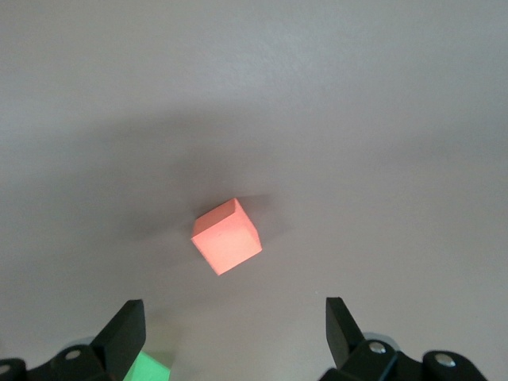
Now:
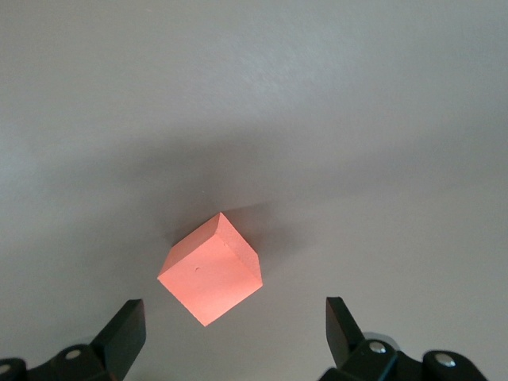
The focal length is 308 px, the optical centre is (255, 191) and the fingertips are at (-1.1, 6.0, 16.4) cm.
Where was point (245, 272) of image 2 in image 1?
[251, 241]
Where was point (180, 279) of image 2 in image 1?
[207, 240]
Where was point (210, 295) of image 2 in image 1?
[226, 253]
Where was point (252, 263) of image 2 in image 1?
[255, 235]
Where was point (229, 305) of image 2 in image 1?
[238, 261]
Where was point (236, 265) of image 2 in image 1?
[246, 235]
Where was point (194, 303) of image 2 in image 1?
[214, 258]
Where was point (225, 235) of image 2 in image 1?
[239, 214]
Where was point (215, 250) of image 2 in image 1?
[232, 224]
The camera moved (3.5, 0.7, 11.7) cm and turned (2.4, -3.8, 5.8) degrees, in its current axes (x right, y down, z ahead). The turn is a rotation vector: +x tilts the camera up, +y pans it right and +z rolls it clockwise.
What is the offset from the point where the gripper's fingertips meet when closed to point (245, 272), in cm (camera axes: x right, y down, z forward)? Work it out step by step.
In image 1: (251, 241)
Lens distortion: small
Corrected for the turn = (251, 241) rotated by (-2.4, 3.8, -5.8) degrees = (277, 254)
Disparity in x = 277 - 245 = 32 px
Pixels from centre = 277 - 255 = 22 px
Depth = (focal length · move right - pixels from centre · move ahead) / disparity = (308 · 3.5 - 22 · 11.7) / 32 = (1078 - 257.4) / 32 = 820.6 / 32 = 25.6 cm
Right of the camera = (x - centre x) · depth / focal length = (245 - 255) · 25.6 / 308 = -0.8 cm
Down from the camera = (y - centre y) · depth / focal length = (272 - 191) · 25.6 / 308 = 6.7 cm
From the fingertips = (right, down, depth) - fingertips = (-0.8, 6.7, 25.6) - (-1.1, 6.0, 16.4) = (0.3, 0.7, 9.2) cm
If I closed now, would that point be between the fingertips? no
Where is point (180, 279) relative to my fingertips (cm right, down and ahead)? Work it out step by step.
In image 1: (207, 240)
Lens distortion: small
Corrected for the turn = (207, 240) rotated by (-2.4, 3.8, -5.8) degrees = (233, 256)
Disparity in x = 233 - 180 = 53 px
Pixels from centre = 233 - 255 = -22 px
Depth = (focal length · move right - pixels from centre · move ahead) / disparity = (308 · 3.5 - (-22) · 11.7) / 53 = (1078 - (-257.4)) / 53 = 1335.4 / 53 = 25.2 cm
Right of the camera = (x - centre x) · depth / focal length = (180 - 255) · 25.2 / 308 = -6.1 cm
Down from the camera = (y - centre y) · depth / focal length = (279 - 191) · 25.2 / 308 = 7.2 cm
From the fingertips = (right, down, depth) - fingertips = (-6.1, 7.2, 25.2) - (-1.1, 6.0, 16.4) = (-5.0, 1.2, 8.8) cm
If I closed now, would that point be between the fingertips? no
